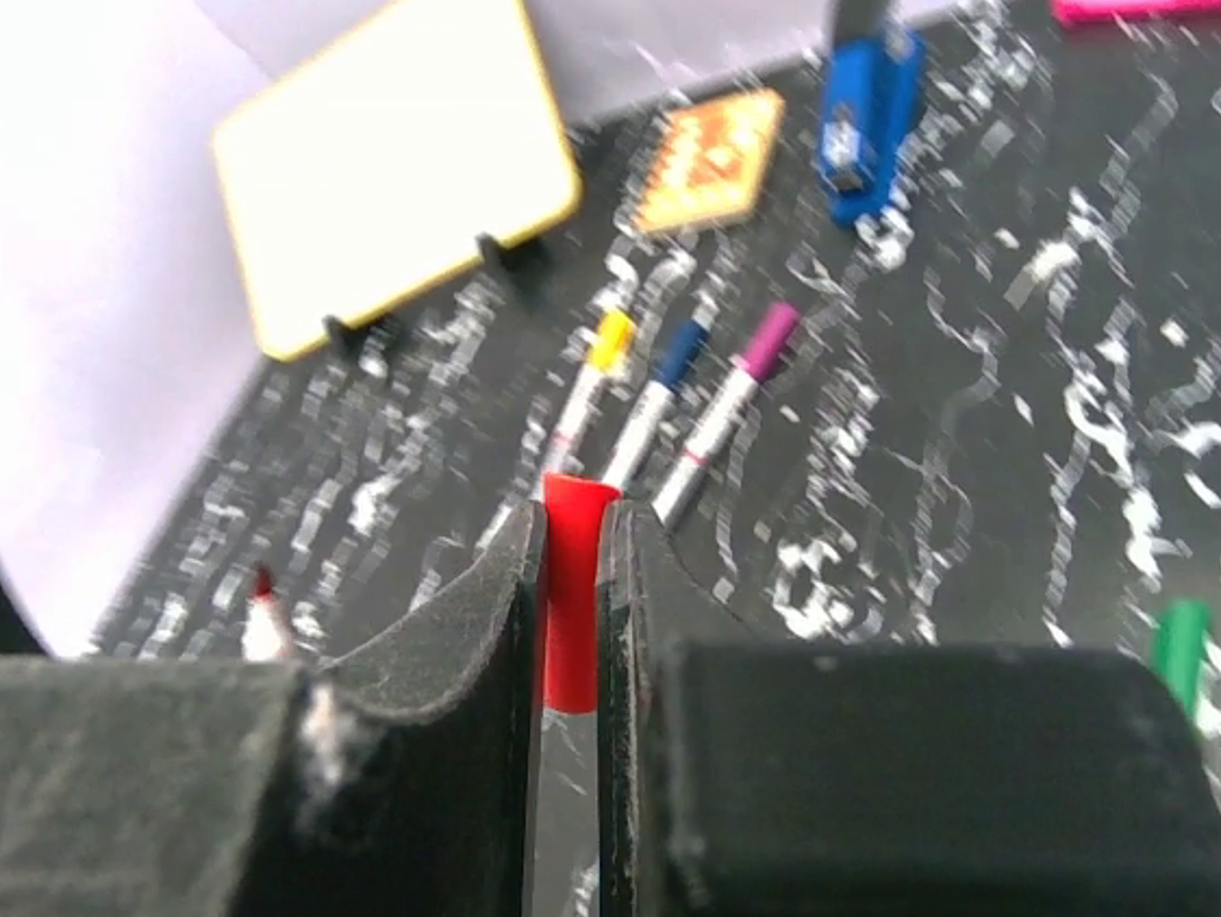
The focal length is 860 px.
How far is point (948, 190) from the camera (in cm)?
42.2
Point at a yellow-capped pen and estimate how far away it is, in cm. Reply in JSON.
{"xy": [611, 346], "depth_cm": 48.7}
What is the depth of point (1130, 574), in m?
0.28
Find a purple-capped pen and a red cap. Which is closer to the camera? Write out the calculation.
Purple-capped pen: at (754, 363), depth ~ 41.5 cm
Red cap: at (576, 500), depth ~ 14.6 cm
Depths: 14.6 < 41.5
Closer to the camera: red cap
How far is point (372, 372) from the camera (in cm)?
63.9
